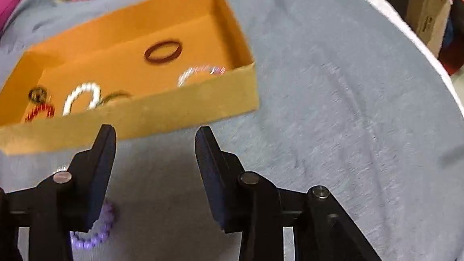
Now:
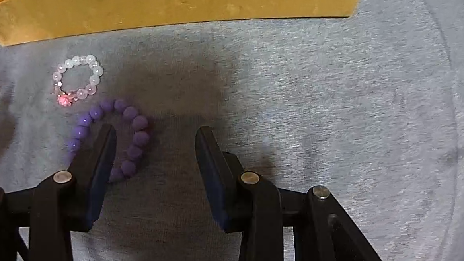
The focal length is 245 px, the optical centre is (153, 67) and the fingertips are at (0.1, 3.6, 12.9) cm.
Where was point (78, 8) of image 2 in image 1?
[62, 134]
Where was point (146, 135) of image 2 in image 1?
[112, 215]
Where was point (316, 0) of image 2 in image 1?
[221, 108]
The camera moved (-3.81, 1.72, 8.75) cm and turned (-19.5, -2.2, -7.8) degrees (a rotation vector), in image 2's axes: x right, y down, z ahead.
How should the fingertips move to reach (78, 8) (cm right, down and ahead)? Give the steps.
In image 1: (62, 134)
Lens distortion: too large to triangulate
Depth ≈ 18.5 cm
Right of the camera ≈ -5.9 cm
Down from the camera ≈ -4.7 cm
From the fingertips = (right, down, depth) - fingertips = (-5.9, -4.7, 18.5) - (0.1, 3.6, 12.9) = (-6.0, -8.3, 5.6) cm
Would closing now pinch that exact spot? no
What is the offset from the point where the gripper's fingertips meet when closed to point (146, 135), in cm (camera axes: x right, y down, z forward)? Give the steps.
In image 1: (112, 215)
Lens distortion: too large to triangulate
Depth ≈ 14.0 cm
Right of the camera = (x - centre x) × depth / focal length = (146 - 153) × 14.0 / 245 = -0.4 cm
Down from the camera = (y - centre y) × depth / focal length = (135 - 67) × 14.0 / 245 = 3.9 cm
From the fingertips = (right, down, depth) - fingertips = (-0.4, 3.9, 14.0) - (0.1, 3.6, 12.9) = (-0.5, 0.3, 1.1) cm
Would closing now pinch that exact spot? maybe
